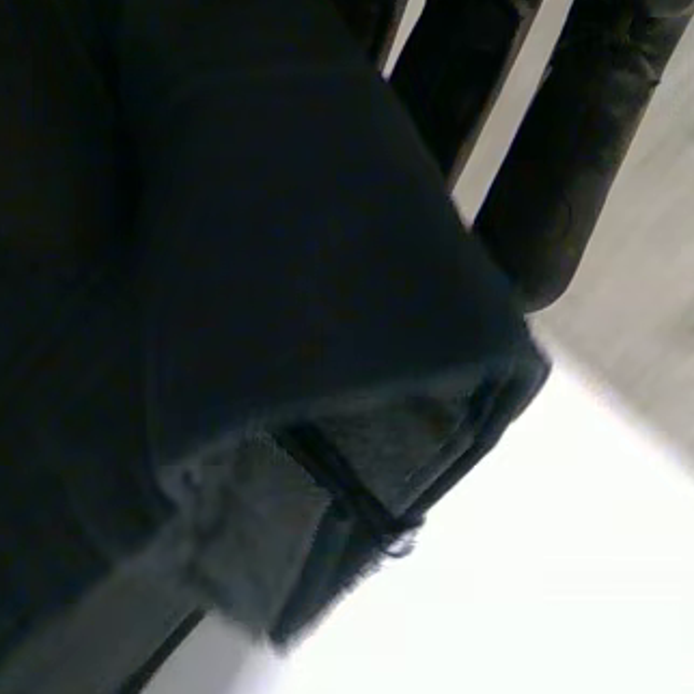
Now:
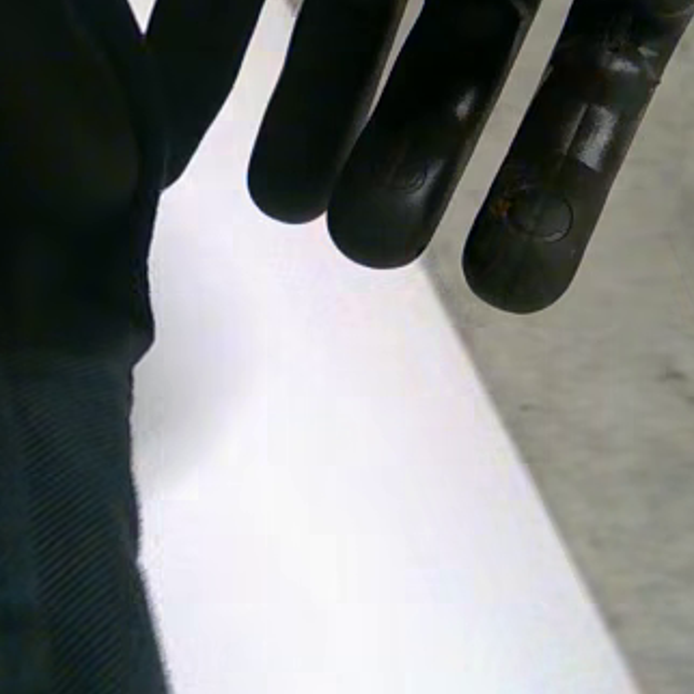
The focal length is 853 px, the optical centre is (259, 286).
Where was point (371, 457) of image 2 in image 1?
out of view
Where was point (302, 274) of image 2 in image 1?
[630, 570]
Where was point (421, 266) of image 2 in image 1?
out of view
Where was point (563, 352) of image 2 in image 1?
out of view
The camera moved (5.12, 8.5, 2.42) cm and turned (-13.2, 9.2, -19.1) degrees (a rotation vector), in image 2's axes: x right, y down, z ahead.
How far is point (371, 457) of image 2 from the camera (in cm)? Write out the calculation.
In image 1: out of view, so can't triangulate
Depth by eye ≈ 42.1 cm
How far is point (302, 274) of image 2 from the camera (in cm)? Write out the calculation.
In image 1: (630, 570)
Lens distortion: small
Corrected for the turn = (630, 570) rotated by (13.2, -9.2, 19.1) degrees = (393, 431)
Disparity in y = 431 - 274 = 157 px
Pixels from centre = 431 - 286 = 145 px
Depth = (focal length × move down - pixels from centre × move ahead) / disparity = (853 × 8.5 - 145 × 2.42) / 157 = (7250.5 - 350.9) / 157 = 6899.6 / 157 = 43.9 cm
